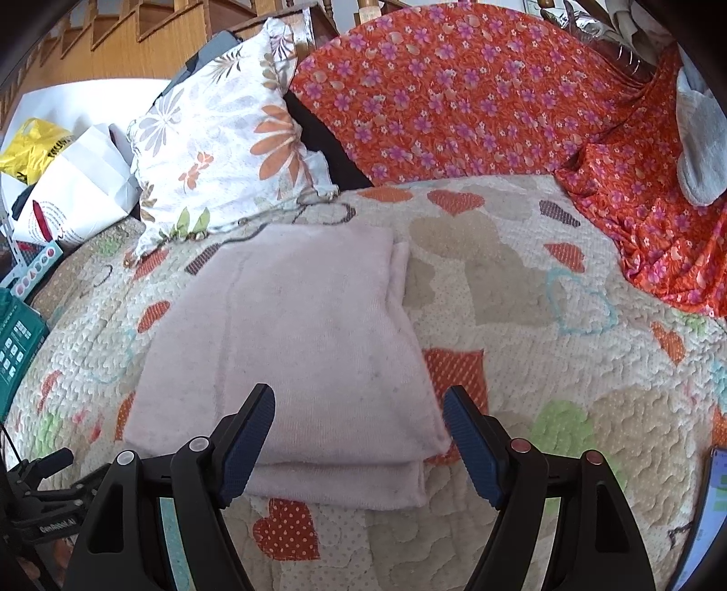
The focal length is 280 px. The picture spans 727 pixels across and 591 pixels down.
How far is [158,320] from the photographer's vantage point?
306 mm

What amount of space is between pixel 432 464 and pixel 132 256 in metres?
0.638

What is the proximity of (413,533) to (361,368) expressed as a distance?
103 mm

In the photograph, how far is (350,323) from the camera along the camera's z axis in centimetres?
18.4

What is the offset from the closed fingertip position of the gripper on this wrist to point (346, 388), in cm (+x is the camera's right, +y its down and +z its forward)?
(-0.9, 0.7, 2.9)

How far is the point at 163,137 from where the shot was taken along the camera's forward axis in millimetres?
387

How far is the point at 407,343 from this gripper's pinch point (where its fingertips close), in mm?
52

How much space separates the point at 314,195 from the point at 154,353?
13.89 inches

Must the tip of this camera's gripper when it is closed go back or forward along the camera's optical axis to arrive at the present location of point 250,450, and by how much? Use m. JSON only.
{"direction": "back", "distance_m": 0.051}

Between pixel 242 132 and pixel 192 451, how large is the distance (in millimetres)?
492

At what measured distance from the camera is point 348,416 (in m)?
0.147

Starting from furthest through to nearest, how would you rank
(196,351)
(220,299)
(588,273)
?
1. (588,273)
2. (220,299)
3. (196,351)

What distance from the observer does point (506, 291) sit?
24.8 cm

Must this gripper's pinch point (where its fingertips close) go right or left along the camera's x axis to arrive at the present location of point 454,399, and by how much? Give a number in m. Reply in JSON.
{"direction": "right", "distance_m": 0.035}

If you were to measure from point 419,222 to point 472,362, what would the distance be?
0.706ft

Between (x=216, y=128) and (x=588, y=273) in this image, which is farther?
(x=216, y=128)

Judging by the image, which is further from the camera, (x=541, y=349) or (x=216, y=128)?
(x=216, y=128)

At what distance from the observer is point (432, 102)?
38.3cm

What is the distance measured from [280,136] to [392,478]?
48.8 centimetres

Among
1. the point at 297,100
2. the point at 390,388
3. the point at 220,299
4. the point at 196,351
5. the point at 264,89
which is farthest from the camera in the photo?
the point at 297,100

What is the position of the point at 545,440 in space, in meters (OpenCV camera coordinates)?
(0.122, 0.083, 0.139)

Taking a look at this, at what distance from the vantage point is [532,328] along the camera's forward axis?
0.212 meters

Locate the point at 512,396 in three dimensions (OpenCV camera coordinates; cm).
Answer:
(10.9, 5.9, 17.0)

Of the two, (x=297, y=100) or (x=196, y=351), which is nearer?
(x=196, y=351)

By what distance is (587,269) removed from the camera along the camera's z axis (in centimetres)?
24.8

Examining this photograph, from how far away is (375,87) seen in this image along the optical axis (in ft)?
1.249

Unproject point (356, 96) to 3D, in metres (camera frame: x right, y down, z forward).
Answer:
(-0.003, -0.394, 0.396)
